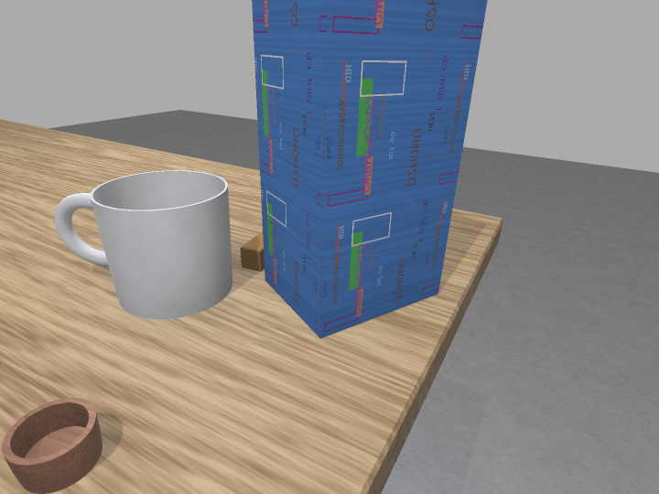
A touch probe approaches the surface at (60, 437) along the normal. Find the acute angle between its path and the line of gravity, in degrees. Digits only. 0
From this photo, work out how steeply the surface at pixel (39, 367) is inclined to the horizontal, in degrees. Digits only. 0
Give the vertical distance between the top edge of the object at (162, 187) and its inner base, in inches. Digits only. 2.7
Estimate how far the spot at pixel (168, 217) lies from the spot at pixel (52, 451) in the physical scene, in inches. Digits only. 4.7
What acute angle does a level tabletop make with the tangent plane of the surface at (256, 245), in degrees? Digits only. 2
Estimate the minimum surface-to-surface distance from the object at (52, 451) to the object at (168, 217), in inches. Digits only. 3.2
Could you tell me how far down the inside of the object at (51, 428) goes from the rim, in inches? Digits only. 0.5
